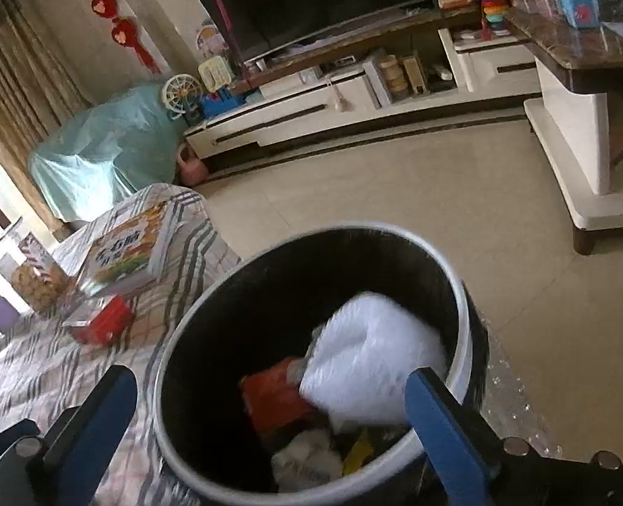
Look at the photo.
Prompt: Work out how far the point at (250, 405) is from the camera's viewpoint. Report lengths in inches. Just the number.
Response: 9.7

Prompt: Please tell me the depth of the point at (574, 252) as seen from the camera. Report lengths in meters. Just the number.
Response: 0.732

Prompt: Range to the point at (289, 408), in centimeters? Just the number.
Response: 24.5

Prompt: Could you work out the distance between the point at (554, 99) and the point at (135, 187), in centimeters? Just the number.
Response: 187.5

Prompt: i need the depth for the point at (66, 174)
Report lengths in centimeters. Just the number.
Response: 188.1

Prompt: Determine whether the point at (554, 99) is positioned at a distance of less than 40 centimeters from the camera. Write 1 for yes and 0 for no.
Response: 0

